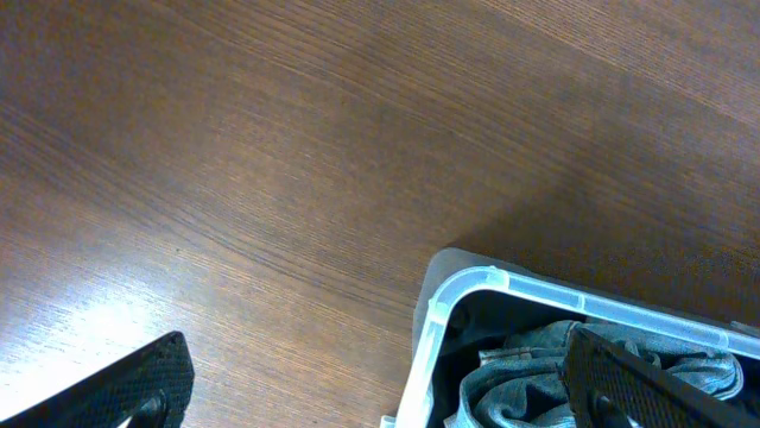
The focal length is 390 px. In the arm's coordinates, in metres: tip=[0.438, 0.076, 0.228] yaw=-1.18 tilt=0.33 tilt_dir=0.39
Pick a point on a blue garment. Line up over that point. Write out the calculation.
Blue garment: at (520, 369)
Spot straight below the gripper: (380, 219)
Error right in the image: about 0.082 m
Error up in the image: about -0.069 m
Image right, in the arm's axes = (cos(yaw), sin(yaw)) = (cos(-1.18), sin(-1.18)) = (0.381, -0.925)
Image up, in the arm's axes = (-sin(yaw), cos(yaw)) = (0.925, 0.381)
Move = error right * image right + error up * image up = 0.082 * (0.381, -0.925) + (-0.069) * (0.925, 0.381) = (-0.033, -0.102) m
Goal = tip + move = (0.438, 0.076) + (-0.033, -0.102) = (0.405, -0.026) m
Distance to move = sqrt((-0.033)^2 + (-0.102)^2) = 0.107 m
Lined up before the move (within 0.02 m)? 0.107 >= 0.02, so no
